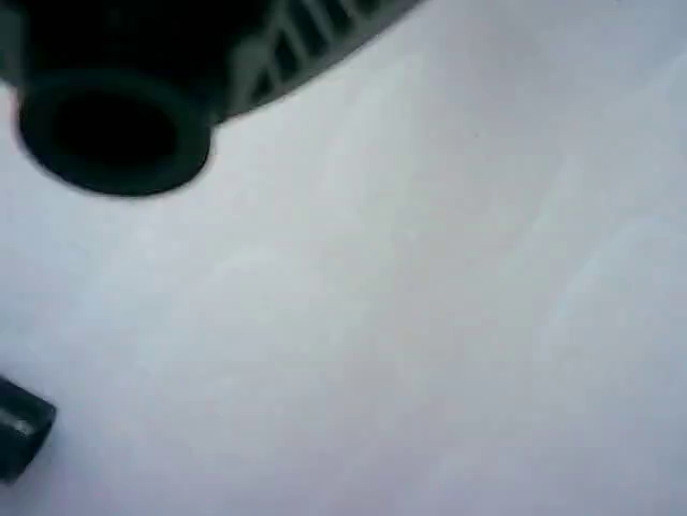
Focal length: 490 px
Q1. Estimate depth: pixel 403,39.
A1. Pixel 403,39 sits about 24.8 centimeters away.

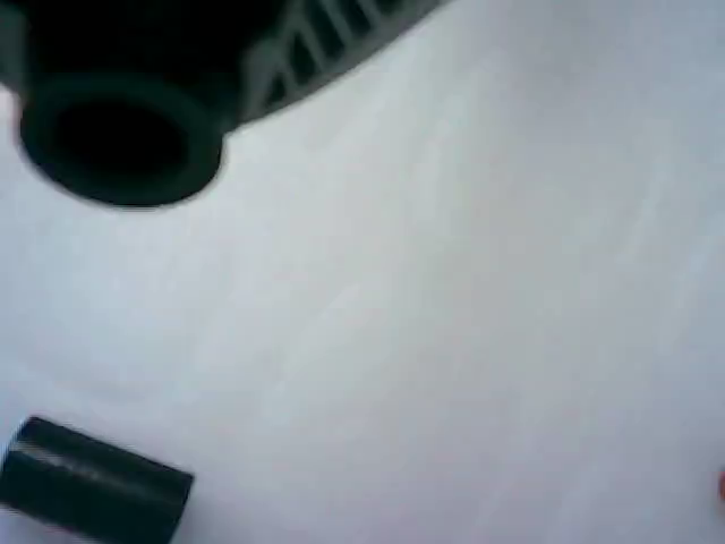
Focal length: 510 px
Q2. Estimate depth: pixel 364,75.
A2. Pixel 364,75 sits about 25.1 centimeters away.

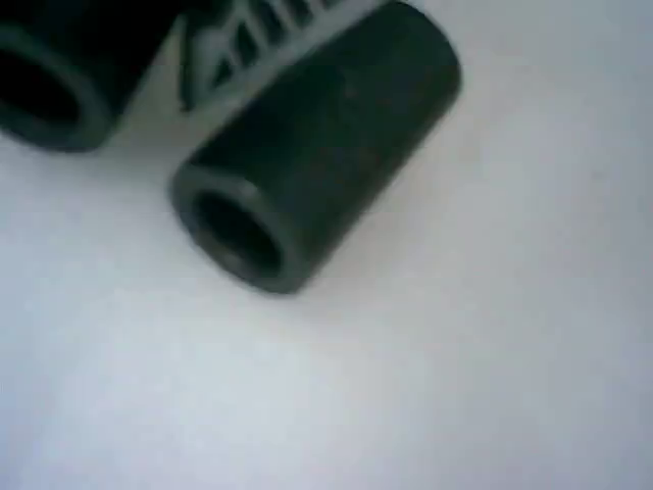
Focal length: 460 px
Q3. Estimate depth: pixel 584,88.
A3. Pixel 584,88 sits about 9.6 centimeters away.

